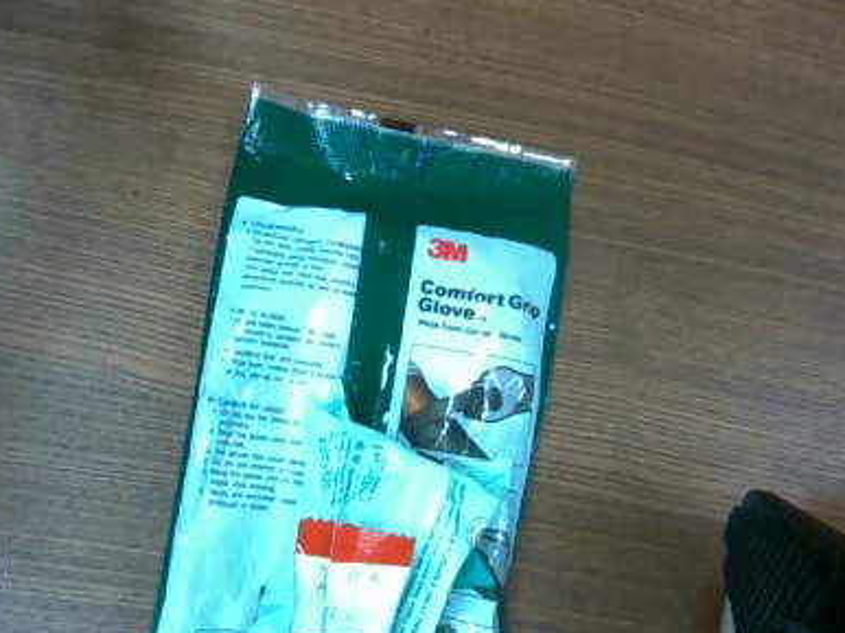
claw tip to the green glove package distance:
0.172 m
